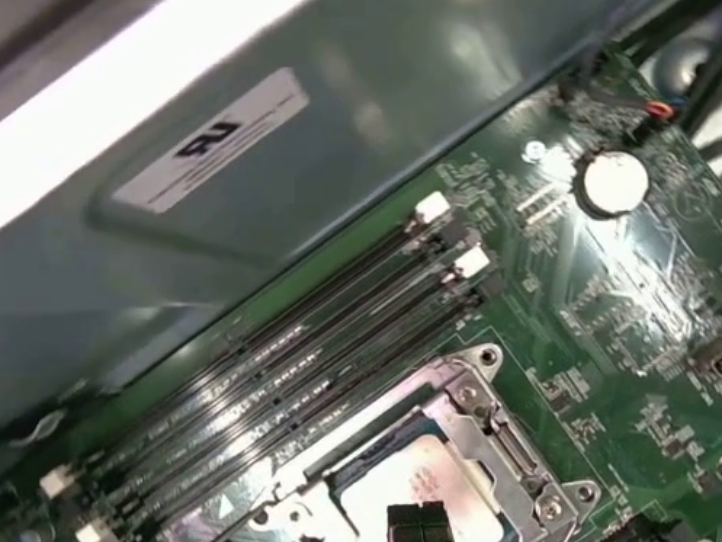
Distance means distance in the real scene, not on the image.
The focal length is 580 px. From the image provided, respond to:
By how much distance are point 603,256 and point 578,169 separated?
0.030m

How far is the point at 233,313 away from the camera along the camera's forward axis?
196 mm

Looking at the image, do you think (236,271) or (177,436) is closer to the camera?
(236,271)

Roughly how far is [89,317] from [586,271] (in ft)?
0.483

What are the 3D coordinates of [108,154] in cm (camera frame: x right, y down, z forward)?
(-3.0, -1.4, 7.1)

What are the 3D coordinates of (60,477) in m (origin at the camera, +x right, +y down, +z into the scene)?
(-0.095, 0.065, 0.181)

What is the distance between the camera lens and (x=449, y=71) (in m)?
0.127

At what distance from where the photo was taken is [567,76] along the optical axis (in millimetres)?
190

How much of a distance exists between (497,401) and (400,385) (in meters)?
0.032

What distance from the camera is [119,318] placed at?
0.449 ft

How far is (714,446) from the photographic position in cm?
18.2

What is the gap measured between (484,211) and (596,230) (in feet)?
0.123

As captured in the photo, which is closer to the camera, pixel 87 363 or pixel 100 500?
pixel 87 363

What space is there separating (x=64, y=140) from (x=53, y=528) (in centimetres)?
18.5

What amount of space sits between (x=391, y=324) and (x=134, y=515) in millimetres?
107

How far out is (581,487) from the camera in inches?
7.21

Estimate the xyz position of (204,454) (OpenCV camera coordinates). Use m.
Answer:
(-0.053, 0.062, 0.194)

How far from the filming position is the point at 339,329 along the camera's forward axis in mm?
192

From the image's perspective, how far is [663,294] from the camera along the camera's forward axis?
7.31 inches

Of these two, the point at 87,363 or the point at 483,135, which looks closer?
the point at 87,363

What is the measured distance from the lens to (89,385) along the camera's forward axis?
0.606 feet
